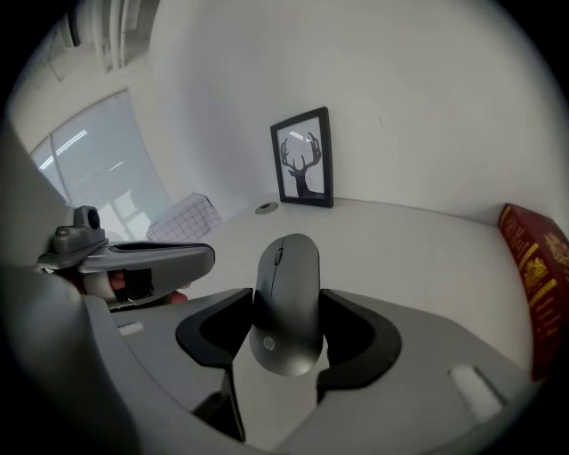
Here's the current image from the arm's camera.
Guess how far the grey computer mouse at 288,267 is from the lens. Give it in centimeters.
Roughly 9.1 cm.
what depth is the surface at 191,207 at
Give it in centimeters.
Roughly 101.6 cm.
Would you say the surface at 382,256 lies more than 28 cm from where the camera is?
No.
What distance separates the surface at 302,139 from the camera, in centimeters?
Roughly 26.7 cm.
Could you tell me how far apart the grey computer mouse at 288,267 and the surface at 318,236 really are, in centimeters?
Roughly 14.5 cm.
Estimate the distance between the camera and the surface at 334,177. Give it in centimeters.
Roughly 28.7 cm.
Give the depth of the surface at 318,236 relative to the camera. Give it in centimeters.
Roughly 22.6 cm.
